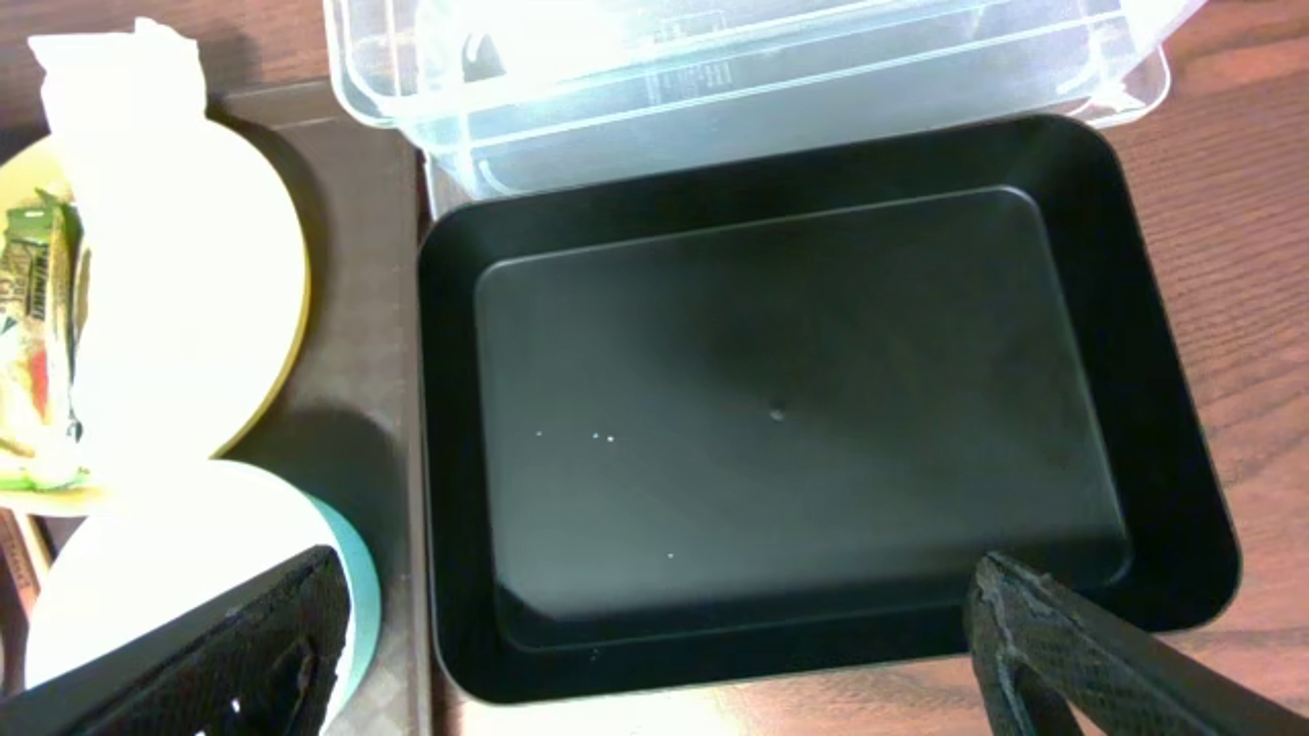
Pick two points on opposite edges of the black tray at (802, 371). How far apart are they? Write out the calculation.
True size ≈ 27.0 cm
Edge pixels: (427, 450), (1179, 364)
Apparent size = sqrt((1179 - 427)^2 + (450 - 364)^2) = 757 px
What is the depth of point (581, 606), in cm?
26.6
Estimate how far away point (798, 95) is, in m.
0.236
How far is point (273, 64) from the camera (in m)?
0.338
